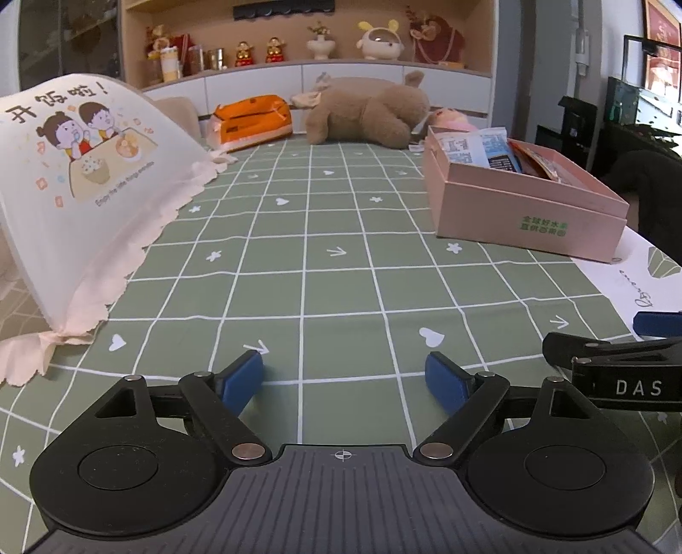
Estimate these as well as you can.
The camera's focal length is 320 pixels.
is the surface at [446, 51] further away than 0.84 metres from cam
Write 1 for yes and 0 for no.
1
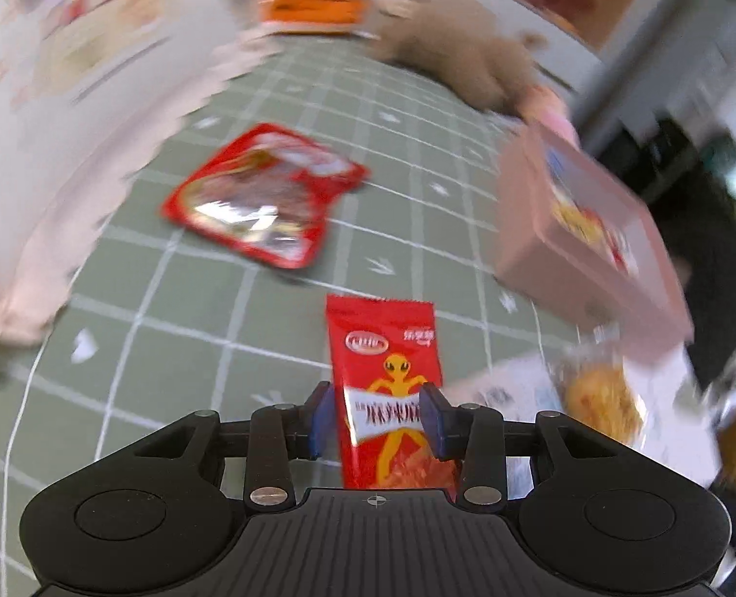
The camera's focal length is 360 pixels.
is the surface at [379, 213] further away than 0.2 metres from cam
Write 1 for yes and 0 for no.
1
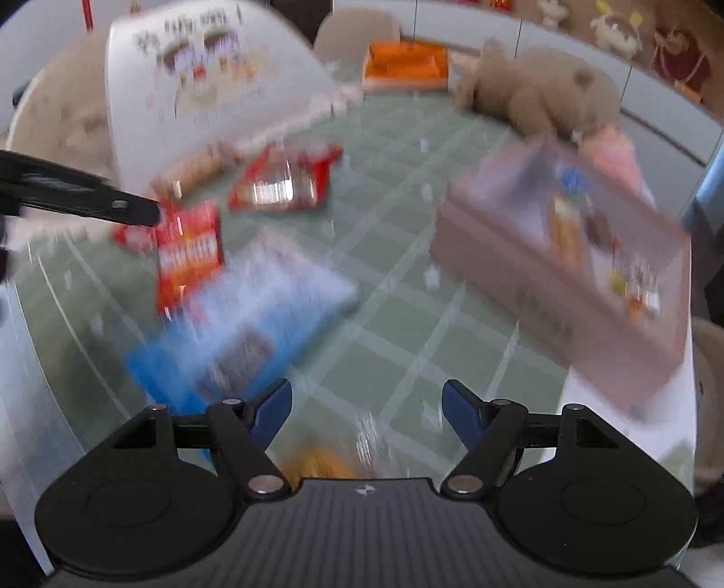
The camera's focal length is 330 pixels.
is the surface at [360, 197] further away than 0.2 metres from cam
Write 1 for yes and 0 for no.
1
